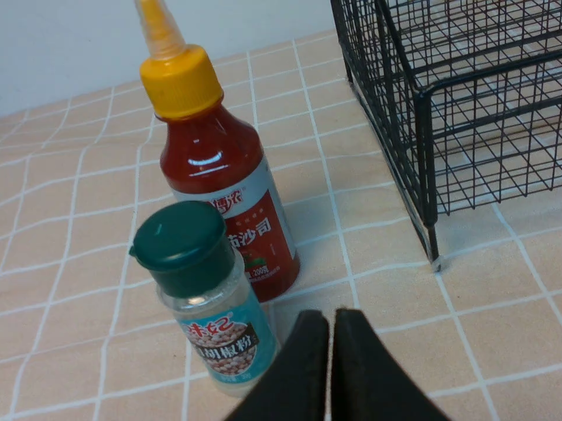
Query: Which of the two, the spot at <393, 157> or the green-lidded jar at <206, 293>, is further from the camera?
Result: spot at <393, 157>
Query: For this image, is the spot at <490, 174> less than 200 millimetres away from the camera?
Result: no
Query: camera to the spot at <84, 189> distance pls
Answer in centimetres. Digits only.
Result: 42.5
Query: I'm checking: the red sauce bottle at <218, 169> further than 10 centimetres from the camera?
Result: yes
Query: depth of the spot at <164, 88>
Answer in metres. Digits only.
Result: 0.224
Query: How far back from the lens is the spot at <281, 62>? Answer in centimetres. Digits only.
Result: 51.5
